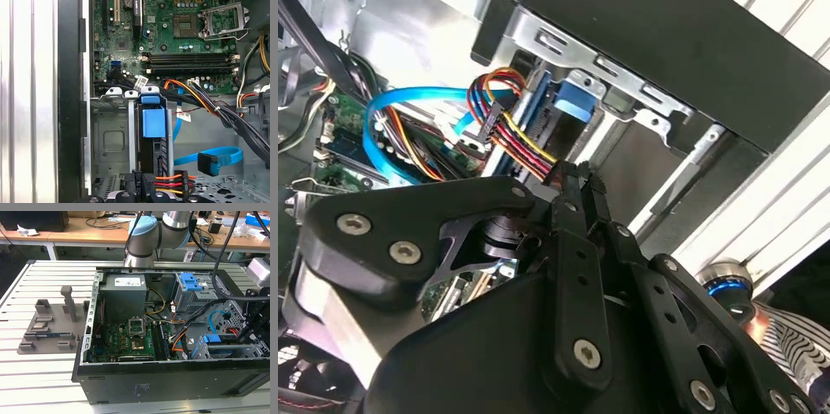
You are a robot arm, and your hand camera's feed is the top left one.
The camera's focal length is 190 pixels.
Can you tell how far the disk at (x=153, y=135) is from the camera, in mm? -> 179
Can you see whether pixel (x=148, y=136) or pixel (x=26, y=201) is farther from the camera? -> pixel (x=26, y=201)
Guess how far pixel (x=145, y=121) is from the lens. Give it in mm. -> 180
what is distance of pixel (x=86, y=149) to the camera
Give it in mm. -> 166
